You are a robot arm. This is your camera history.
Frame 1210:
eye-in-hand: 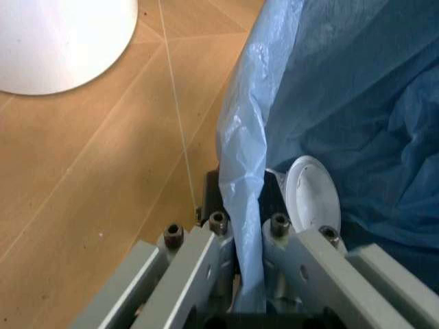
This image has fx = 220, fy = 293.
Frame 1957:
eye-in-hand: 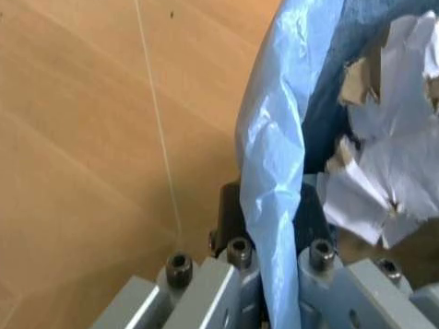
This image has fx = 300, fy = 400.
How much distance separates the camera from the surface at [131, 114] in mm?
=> 475 mm
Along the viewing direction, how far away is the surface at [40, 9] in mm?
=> 525 mm
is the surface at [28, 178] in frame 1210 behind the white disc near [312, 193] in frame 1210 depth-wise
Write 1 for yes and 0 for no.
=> 1
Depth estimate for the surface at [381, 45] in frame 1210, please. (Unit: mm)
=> 178 mm
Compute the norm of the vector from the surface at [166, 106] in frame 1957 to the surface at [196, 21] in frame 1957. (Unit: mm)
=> 148 mm
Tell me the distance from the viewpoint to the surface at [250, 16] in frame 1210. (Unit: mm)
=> 559 mm
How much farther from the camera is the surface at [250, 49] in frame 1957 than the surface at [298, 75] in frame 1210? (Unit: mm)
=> 335 mm
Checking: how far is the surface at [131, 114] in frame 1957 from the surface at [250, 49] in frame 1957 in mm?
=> 225 mm
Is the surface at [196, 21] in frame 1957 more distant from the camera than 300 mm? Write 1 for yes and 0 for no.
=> 1
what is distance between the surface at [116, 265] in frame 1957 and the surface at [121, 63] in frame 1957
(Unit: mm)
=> 245 mm
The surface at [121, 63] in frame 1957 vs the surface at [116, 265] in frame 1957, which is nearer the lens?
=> the surface at [116, 265] in frame 1957
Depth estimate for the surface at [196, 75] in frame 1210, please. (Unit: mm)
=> 478 mm
